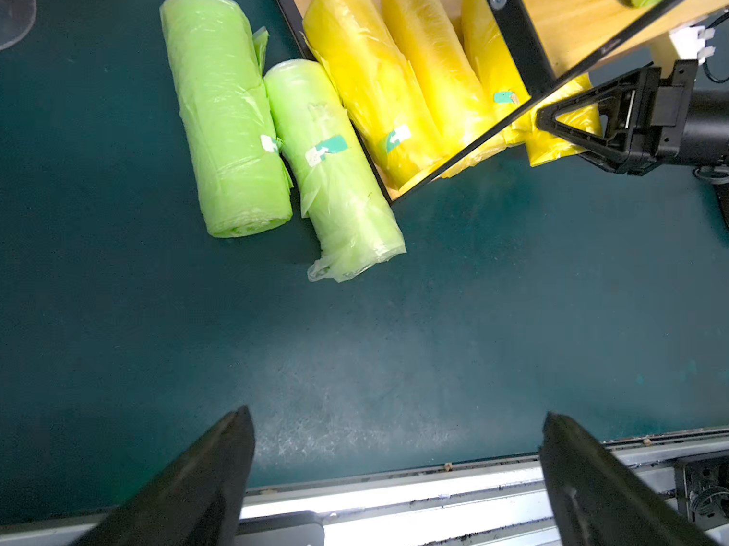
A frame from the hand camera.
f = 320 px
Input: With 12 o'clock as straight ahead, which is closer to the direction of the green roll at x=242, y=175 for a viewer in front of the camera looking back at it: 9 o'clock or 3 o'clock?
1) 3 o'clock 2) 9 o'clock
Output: 1) 3 o'clock
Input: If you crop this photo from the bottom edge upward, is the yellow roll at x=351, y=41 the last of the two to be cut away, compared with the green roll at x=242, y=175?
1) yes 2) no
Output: 1) yes
